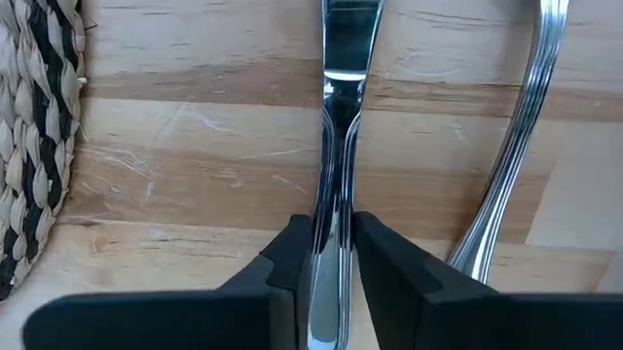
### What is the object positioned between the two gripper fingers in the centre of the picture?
A shiny metal knife

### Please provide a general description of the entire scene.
A black gripper is positioned around a shiny metal knife on a light wooden surface. The curved handle of another metal utensil lies to the right, and the edge of a woven item with dark and pale strands appears at the left.

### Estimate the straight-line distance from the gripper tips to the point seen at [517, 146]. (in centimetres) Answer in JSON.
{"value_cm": 6.2}

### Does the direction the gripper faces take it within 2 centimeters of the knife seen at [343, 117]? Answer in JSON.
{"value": false}

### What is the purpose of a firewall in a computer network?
A firewall monitors network traffic and blocks connections that its security rules do not permit.

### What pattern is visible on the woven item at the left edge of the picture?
It has a black stripe running between pale, braided strands.

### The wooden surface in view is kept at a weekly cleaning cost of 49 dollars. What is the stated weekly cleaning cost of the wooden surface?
The stated weekly cleaning cost is 49 dollars.

